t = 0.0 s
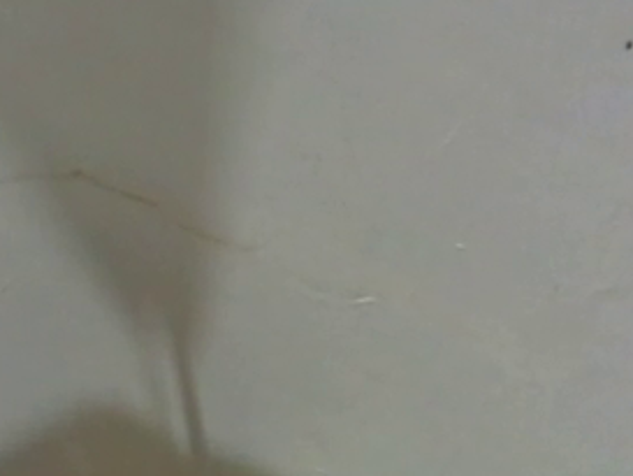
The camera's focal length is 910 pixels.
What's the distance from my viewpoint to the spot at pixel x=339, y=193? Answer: 92 mm.
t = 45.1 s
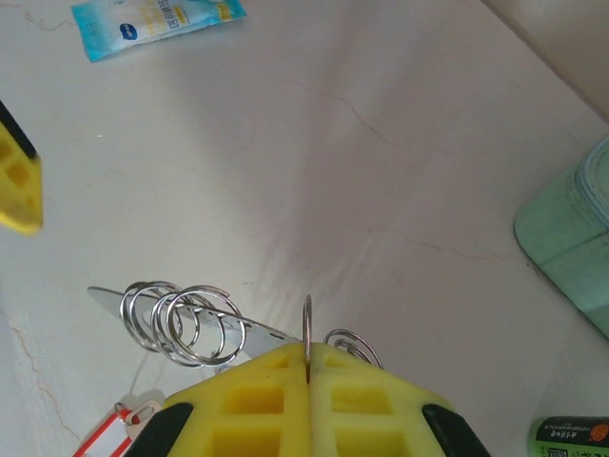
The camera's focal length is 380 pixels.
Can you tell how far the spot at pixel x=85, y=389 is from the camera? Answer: 254 mm.
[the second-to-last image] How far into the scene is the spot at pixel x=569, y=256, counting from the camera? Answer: 96 mm.
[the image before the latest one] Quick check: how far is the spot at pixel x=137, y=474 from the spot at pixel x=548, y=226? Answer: 51 mm.
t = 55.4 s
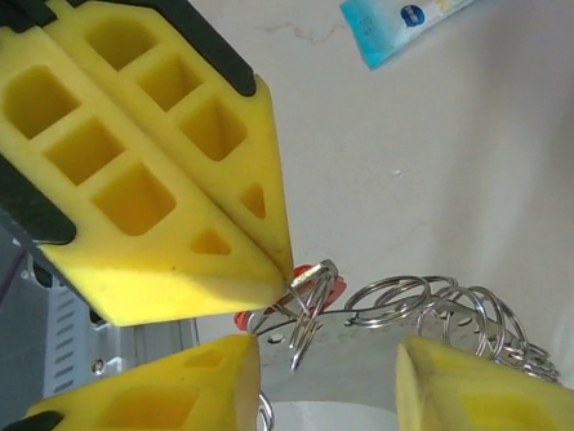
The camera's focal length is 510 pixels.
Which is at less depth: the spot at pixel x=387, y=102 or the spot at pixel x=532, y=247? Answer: The spot at pixel x=532, y=247.
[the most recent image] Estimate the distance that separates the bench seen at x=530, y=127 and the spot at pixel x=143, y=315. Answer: 275 mm.
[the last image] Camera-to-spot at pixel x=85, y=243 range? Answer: 83 mm.
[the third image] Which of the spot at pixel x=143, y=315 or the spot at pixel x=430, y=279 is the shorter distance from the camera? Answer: The spot at pixel x=143, y=315.
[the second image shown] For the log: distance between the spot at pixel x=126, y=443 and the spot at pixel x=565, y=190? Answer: 377 mm.
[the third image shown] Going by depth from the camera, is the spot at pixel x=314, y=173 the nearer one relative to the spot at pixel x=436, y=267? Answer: Nope.
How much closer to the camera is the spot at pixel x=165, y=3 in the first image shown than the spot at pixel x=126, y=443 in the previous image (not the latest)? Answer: 158 mm.
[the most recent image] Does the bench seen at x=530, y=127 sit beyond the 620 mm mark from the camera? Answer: Nope.
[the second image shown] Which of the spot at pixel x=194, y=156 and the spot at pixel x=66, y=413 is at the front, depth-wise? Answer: The spot at pixel x=66, y=413.
